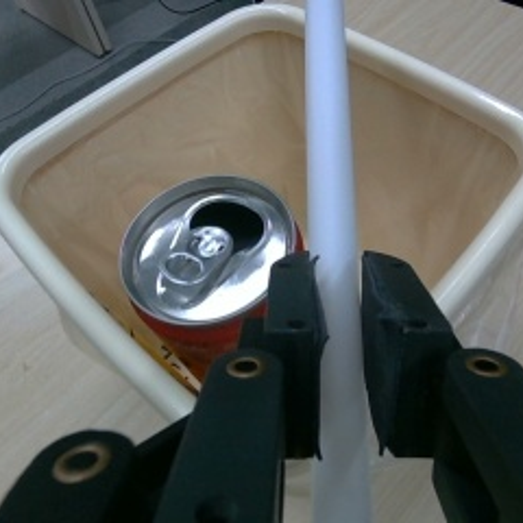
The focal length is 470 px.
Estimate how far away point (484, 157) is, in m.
0.19
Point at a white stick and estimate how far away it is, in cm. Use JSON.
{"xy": [341, 473], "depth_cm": 9.0}
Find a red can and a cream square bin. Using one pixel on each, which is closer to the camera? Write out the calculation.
Red can: pixel (210, 234), depth ≈ 14.6 cm
Cream square bin: pixel (199, 116), depth ≈ 22.8 cm
Compare the depths: 14.6 < 22.8
Answer: red can
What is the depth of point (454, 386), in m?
0.07
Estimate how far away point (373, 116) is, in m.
0.22
